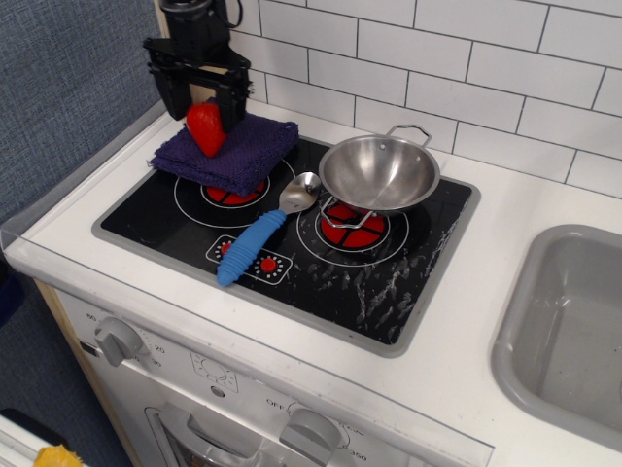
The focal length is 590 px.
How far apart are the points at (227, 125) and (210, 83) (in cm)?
3.7
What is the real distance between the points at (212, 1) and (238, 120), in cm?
10.1
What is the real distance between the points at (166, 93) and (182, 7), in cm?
9.0
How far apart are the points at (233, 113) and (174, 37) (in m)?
0.075
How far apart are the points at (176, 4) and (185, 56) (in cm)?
4.4
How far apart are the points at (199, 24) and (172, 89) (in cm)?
7.7
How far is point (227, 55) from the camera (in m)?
0.480
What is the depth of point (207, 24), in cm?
46.7
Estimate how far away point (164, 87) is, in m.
0.509
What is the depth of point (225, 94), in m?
0.481
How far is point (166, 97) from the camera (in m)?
0.517
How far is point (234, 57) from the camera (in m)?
0.478
